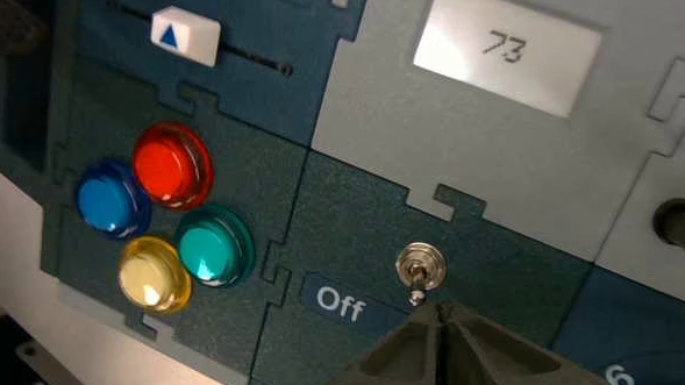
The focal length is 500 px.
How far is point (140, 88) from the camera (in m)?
0.180
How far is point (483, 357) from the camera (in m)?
0.095
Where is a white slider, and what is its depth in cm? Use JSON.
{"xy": [185, 36], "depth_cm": 15.3}
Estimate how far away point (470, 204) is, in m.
0.159
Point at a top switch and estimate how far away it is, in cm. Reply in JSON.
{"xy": [422, 265], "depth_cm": 16.6}
